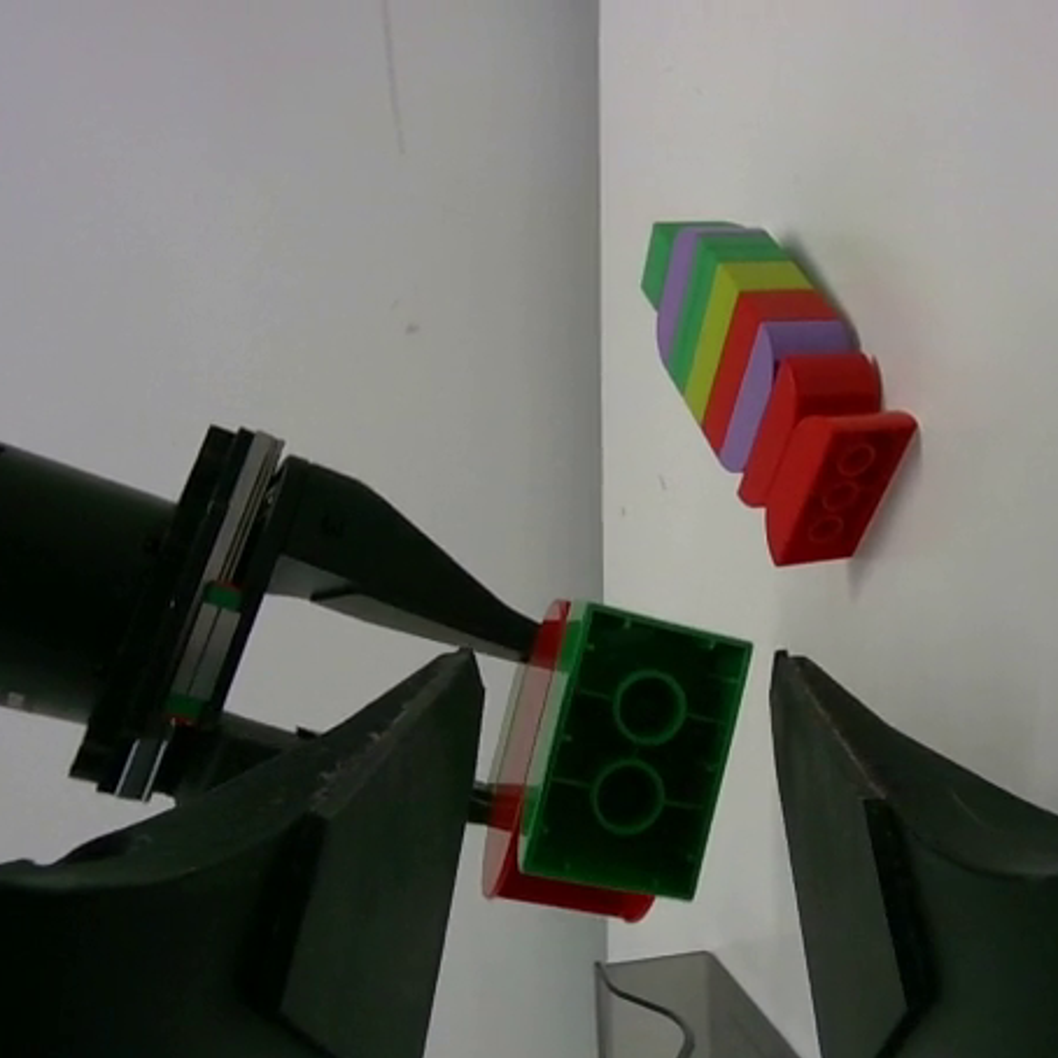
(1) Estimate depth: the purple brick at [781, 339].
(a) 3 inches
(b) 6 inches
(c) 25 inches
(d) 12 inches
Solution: (d) 12 inches
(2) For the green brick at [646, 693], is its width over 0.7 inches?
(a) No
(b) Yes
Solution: (b) Yes
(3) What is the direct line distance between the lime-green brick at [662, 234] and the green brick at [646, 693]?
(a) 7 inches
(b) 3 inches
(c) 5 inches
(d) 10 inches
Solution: (d) 10 inches
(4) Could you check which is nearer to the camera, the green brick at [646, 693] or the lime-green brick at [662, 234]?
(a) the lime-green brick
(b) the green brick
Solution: (b) the green brick
